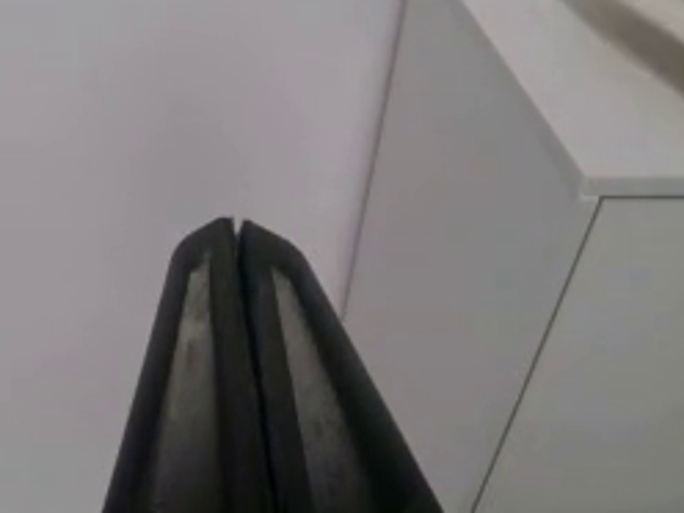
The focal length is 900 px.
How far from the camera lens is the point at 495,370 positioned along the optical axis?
1.536 feet

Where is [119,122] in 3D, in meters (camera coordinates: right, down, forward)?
(-0.153, -0.092, 0.611)

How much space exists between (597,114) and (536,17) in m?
0.095

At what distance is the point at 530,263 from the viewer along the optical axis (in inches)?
16.84

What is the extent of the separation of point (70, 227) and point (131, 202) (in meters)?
0.051

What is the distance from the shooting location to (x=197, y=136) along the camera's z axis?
0.630 m

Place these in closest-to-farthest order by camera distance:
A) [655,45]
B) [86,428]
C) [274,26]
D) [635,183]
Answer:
[635,183], [655,45], [274,26], [86,428]

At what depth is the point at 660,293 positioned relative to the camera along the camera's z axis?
0.403 meters

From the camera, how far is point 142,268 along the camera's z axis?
0.694 m

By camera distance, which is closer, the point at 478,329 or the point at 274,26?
the point at 478,329

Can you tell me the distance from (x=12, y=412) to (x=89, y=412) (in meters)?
0.069

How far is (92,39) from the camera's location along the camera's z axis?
0.569 m

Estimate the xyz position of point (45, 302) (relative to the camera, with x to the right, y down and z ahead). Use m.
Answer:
(-0.237, 0.036, 0.698)

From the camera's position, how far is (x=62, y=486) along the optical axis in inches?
33.58

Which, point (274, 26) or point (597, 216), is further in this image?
point (274, 26)

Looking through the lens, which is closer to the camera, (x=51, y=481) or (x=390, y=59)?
(x=390, y=59)

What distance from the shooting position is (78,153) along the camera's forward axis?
620 millimetres

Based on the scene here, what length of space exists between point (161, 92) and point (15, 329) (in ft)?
0.814

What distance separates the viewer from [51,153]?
61.5 centimetres

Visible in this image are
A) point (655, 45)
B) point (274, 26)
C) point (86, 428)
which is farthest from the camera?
point (86, 428)

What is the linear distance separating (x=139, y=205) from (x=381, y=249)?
0.178m

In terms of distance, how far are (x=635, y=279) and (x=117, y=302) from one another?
0.434 metres

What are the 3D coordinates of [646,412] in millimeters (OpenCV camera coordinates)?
(140, 74, 459)
